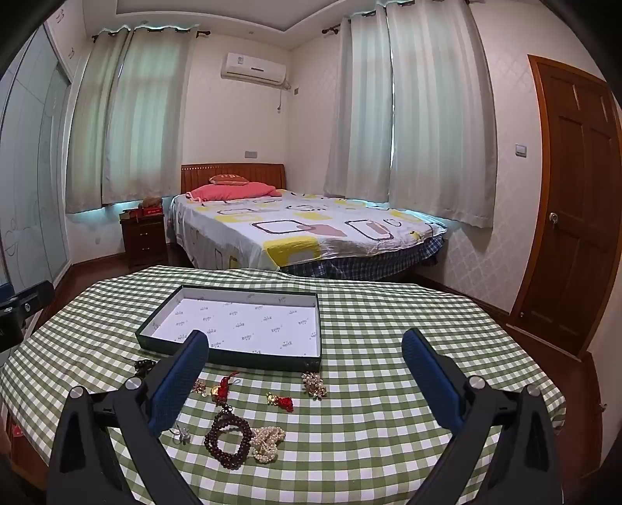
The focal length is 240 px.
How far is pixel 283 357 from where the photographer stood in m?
0.335

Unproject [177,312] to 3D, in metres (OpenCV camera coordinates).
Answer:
(-0.283, 0.103, 0.477)

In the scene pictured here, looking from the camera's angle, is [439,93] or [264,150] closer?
[439,93]

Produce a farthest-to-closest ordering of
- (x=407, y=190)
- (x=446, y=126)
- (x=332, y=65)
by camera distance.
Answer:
(x=332, y=65), (x=407, y=190), (x=446, y=126)

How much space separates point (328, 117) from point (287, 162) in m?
0.923

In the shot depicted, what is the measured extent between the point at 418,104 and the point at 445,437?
2035mm

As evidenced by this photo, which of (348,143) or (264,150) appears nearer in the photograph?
(348,143)

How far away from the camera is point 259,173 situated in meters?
2.851

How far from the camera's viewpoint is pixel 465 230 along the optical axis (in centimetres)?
142.8

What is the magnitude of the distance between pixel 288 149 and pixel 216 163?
0.988 meters

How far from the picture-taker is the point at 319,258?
0.877m

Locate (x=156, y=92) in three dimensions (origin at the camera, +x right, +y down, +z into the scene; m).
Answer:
(-1.552, -1.854, 1.646)

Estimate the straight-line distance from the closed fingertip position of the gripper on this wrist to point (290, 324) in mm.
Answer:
350

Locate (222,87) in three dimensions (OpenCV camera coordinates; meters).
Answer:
(-0.981, -2.174, 2.158)

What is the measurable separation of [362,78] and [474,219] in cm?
162.3

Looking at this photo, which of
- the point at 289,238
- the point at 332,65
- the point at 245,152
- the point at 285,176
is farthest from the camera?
the point at 285,176

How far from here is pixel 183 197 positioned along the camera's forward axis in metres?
2.170

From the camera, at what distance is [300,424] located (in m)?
0.258

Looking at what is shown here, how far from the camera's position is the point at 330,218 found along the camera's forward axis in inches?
50.41

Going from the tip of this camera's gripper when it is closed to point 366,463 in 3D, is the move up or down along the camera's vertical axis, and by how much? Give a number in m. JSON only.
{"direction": "down", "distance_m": 0.192}

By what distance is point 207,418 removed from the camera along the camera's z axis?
24.9cm

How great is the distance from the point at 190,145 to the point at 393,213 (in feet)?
7.424

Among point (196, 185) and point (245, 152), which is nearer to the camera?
point (196, 185)

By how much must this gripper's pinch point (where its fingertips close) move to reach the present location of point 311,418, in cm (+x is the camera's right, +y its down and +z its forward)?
(1.0, 16.3, 13.7)

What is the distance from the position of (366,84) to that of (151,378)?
2471 millimetres

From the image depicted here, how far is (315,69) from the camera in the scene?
2197mm

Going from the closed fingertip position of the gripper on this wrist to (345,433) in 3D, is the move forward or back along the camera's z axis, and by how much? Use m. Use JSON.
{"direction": "forward", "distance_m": 0.114}
